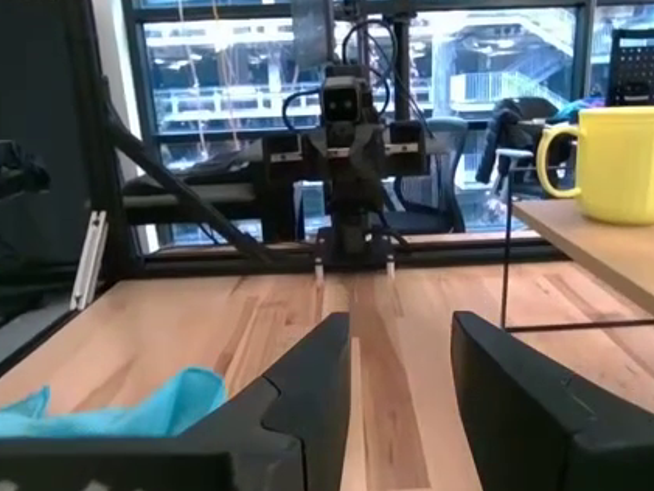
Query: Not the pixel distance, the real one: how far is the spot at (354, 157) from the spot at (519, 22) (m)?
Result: 3.222 m
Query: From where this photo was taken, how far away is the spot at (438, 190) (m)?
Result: 2.897 m
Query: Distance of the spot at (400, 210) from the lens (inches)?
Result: 113.9 in
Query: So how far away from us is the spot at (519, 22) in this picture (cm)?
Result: 321.7 cm
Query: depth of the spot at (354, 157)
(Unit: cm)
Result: 57.5 cm
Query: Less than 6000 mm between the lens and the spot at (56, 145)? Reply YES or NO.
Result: YES
